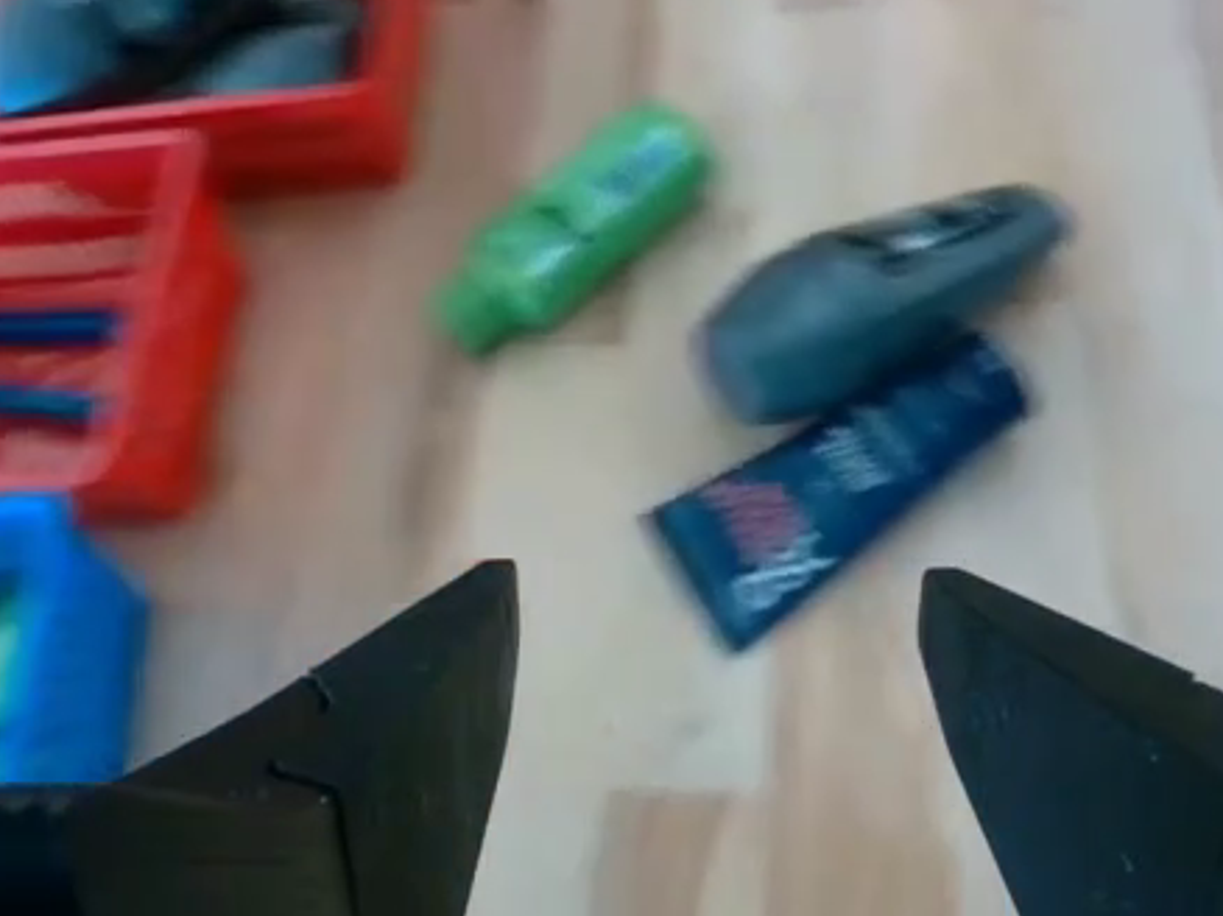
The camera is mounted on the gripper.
Prompt: how far the dark blue tube @ (841, 481) from the green bottle @ (579, 222)
Tell me briefly.
Response: Roughly 0.109 meters.

Prompt: Depth comparison between the grey bottle @ (883, 280) and the green bottle @ (579, 222): which is farther? Tell me briefly.
Response: Farther: the green bottle

Prompt: wondering how long the grey bottle @ (883, 280) is
Tell me briefly.
Response: 0.110 meters.

Prompt: Guess how far the dark blue tube is from the lens. Tell me briefly.
Response: Close to 0.237 meters.

Prompt: Along its longest axis, how long is the green bottle @ (579, 222)? Answer in a sentence.
Response: It measures roughly 0.097 meters.

Prompt: Determine the physical width of the green bottle @ (579, 222). Answer in a sentence.
Response: I'd estimate 0.036 meters.

Prompt: With the gripper opened to 0.02 meters, will the grey bottle @ (883, 280) fit between the fingers?
Response: Nope.

